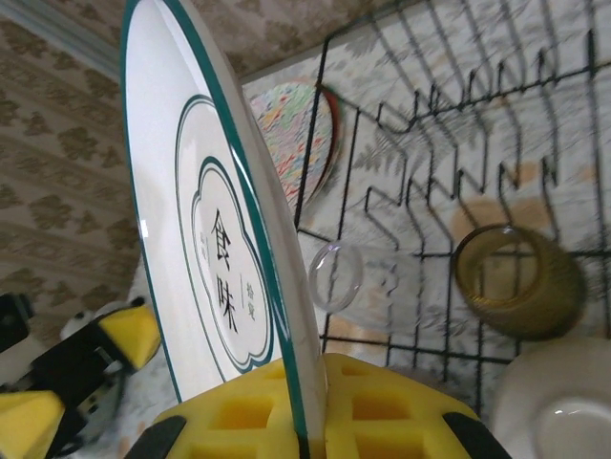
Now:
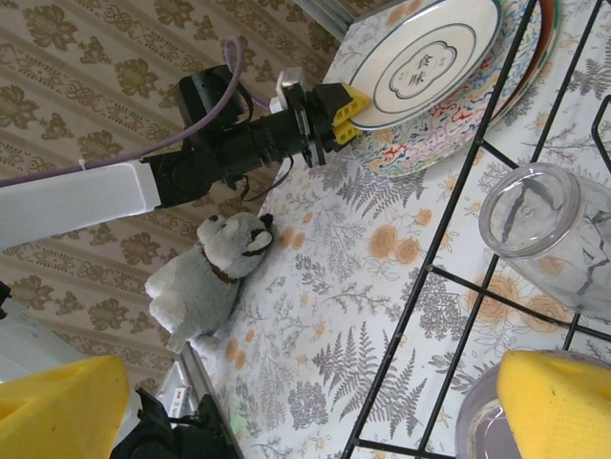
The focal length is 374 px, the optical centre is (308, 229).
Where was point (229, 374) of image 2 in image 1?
out of view
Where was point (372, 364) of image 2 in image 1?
hidden
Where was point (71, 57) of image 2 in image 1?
out of view
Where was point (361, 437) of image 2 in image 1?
out of view
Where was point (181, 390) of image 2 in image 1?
out of view
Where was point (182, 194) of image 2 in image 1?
moved
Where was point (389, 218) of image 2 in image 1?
hidden
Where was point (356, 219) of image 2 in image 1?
hidden
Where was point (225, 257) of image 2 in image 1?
hidden
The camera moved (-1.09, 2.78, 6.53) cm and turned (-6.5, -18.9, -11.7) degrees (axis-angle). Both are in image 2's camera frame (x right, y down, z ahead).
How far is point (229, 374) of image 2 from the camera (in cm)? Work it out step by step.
Same point in image 1: out of view, so can't triangulate
Estimated depth ≈ 57.9 cm
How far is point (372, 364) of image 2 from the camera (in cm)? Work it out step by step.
Same point in image 1: hidden, so can't triangulate
Estimated depth ≈ 37.0 cm
